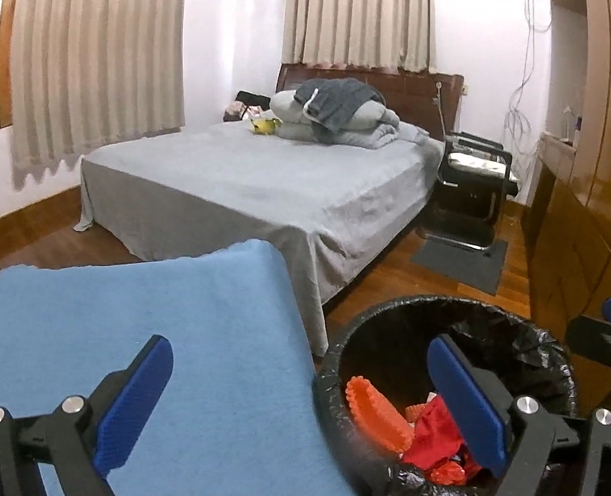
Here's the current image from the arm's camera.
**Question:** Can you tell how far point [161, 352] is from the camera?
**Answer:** 102 mm

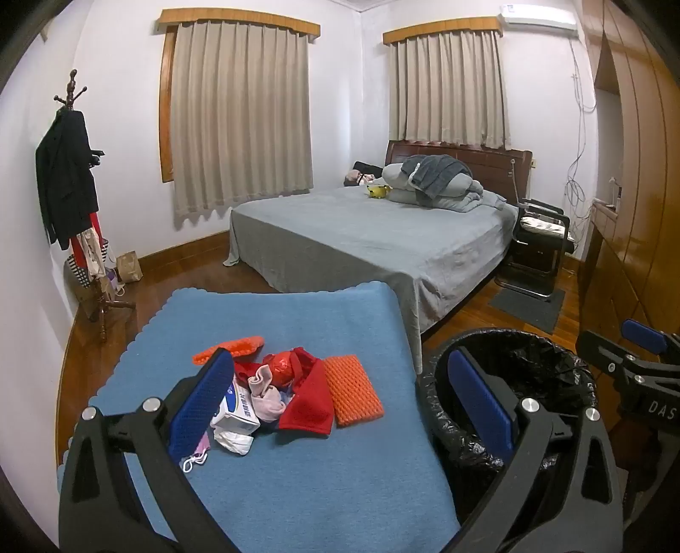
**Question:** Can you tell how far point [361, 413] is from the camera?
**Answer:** 320 mm

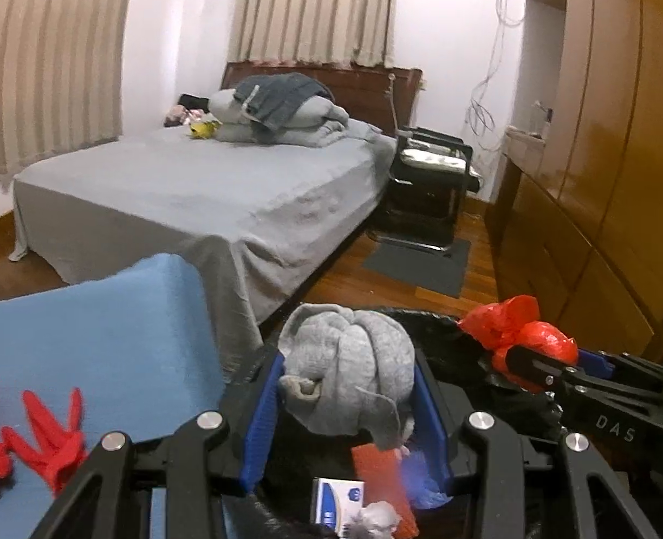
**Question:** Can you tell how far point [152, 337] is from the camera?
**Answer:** 330 mm

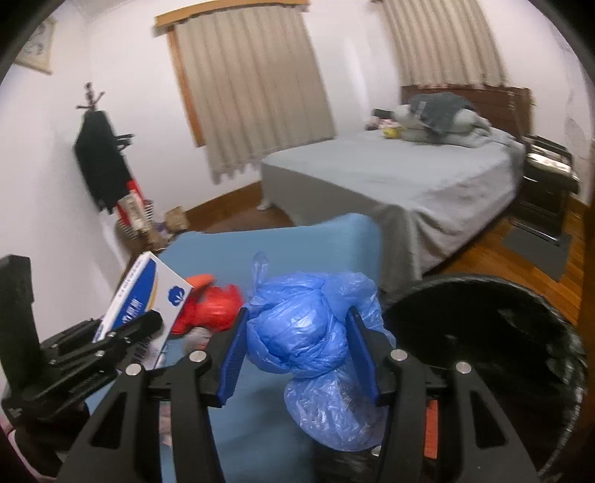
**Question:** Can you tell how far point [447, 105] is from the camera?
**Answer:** 1059 mm

